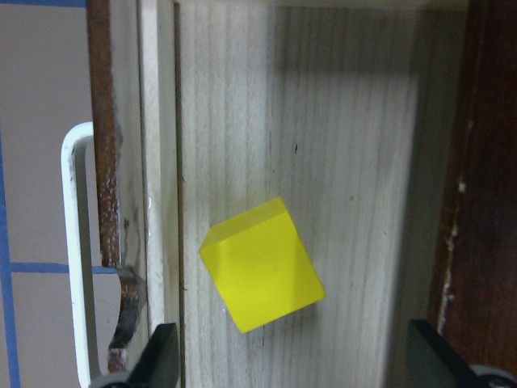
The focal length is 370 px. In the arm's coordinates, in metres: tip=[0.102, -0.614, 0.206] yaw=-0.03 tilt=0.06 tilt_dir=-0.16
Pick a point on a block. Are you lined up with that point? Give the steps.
Block: at (254, 255)
Where the gripper would land: (281, 301)
Gap right in the image ≈ -0.014 m
Gap up in the image ≈ 0.026 m
Image right, in the arm's axes = (cos(yaw), sin(yaw)) = (cos(-0.03), sin(-0.03)) = (1.000, -0.030)
Image up, in the arm's axes = (-sin(yaw), cos(yaw)) = (0.030, 1.000)
Move = gap right × image right + gap up × image up = -0.014 × (1.000, -0.030) + 0.026 × (0.030, 1.000) = (-0.013, 0.026) m
Goal = tip + move = (0.102, -0.614) + (-0.013, 0.026) = (0.089, -0.588) m
Distance to move = √((-0.013)² + 0.026²) = 0.029 m
Lined up (within 0.02 m)? 0.029 ≥ 0.02, so no
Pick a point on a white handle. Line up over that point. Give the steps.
White handle: at (76, 141)
Where the gripper would land: (281, 301)
Gap right in the image ≈ -0.103 m
Gap up in the image ≈ 0.083 m
Image right, in the arm's axes = (cos(yaw), sin(yaw)) = (cos(-0.03), sin(-0.03)) = (1.000, -0.030)
Image up, in the arm's axes = (-sin(yaw), cos(yaw)) = (0.030, 1.000)
Move = gap right × image right + gap up × image up = -0.103 × (1.000, -0.030) + 0.083 × (0.030, 1.000) = (-0.101, 0.086) m
Goal = tip + move = (0.102, -0.614) + (-0.101, 0.086) = (0.001, -0.528) m
Distance to move = √((-0.101)² + 0.086²) = 0.133 m
Lined up before the move (within 0.02 m)? 0.133 ≥ 0.02, so no
